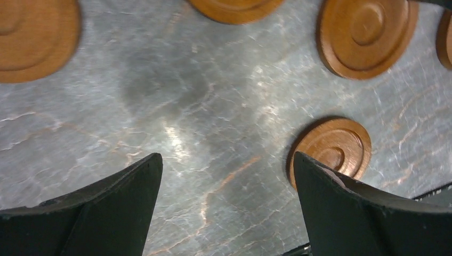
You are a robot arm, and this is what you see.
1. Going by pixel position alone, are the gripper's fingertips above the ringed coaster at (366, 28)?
no
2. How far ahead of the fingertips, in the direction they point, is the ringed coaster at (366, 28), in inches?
5.6 inches
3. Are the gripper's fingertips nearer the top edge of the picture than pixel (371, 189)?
yes
